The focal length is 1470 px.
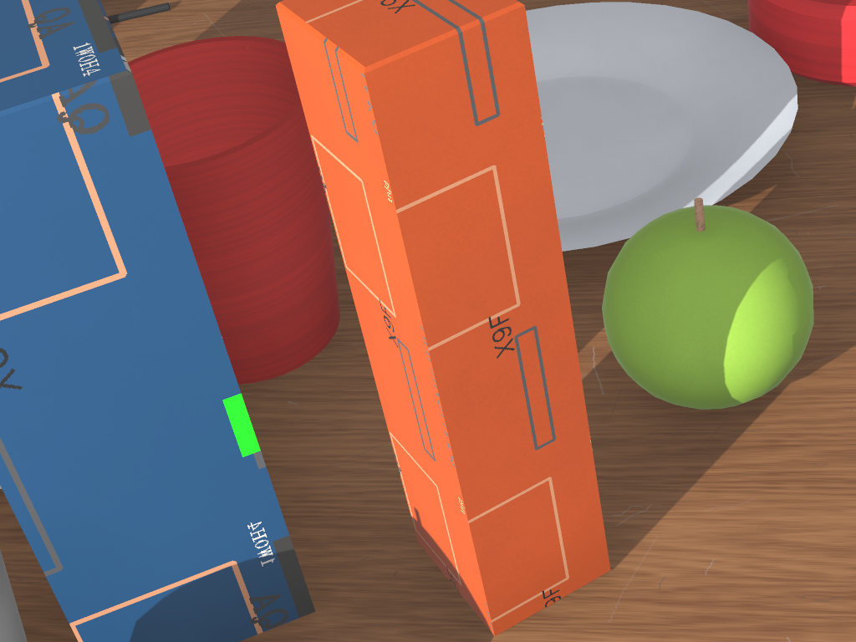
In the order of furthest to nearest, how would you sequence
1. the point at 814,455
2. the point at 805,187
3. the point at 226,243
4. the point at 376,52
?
the point at 805,187 > the point at 226,243 > the point at 814,455 > the point at 376,52

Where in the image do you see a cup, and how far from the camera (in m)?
(247,196), 0.446 m

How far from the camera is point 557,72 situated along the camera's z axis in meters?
0.62

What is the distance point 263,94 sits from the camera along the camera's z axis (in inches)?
19.68

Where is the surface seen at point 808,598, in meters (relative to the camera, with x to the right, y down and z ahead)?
(0.100, 0.073, 0.385)

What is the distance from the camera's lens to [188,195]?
0.44 m

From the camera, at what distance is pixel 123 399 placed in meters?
0.35

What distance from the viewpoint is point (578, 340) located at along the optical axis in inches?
19.10

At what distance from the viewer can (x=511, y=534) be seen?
37.6cm

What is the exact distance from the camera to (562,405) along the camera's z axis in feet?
1.19

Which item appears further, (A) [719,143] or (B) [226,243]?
(A) [719,143]

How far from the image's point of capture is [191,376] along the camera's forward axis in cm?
35.4

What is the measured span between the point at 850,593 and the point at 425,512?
0.11 m

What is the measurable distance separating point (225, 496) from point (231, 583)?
1.19 inches

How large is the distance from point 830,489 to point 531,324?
0.12m

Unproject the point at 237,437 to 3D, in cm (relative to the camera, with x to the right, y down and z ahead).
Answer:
(-4.8, 2.9, 36.9)

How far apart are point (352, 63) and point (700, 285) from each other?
0.15m

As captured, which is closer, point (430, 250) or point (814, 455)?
point (430, 250)
